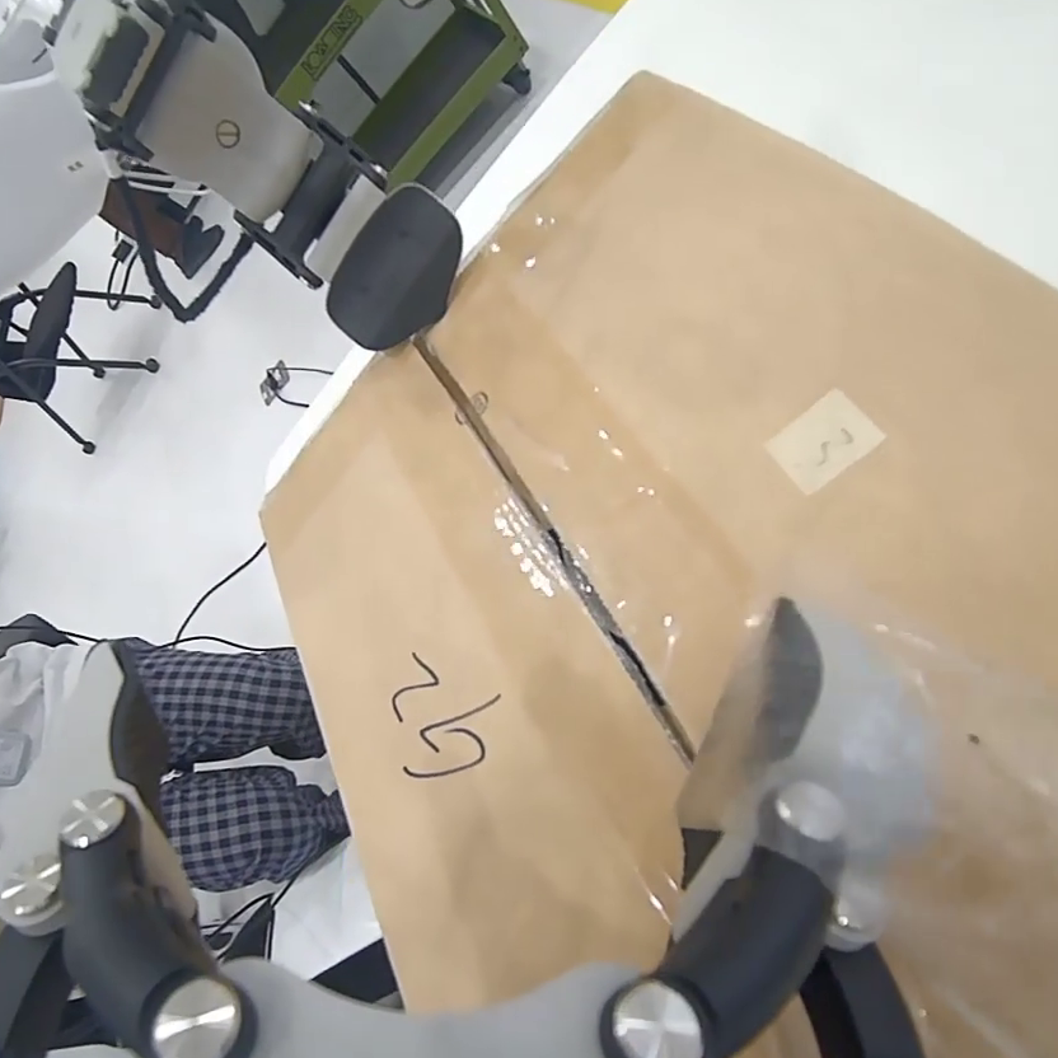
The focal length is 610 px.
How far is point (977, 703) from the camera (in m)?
0.105
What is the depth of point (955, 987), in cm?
9.9
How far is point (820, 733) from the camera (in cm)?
7.5
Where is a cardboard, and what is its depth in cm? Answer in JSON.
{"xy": [736, 366], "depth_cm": 15.2}
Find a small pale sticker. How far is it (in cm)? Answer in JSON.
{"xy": [833, 431], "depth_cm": 13.4}
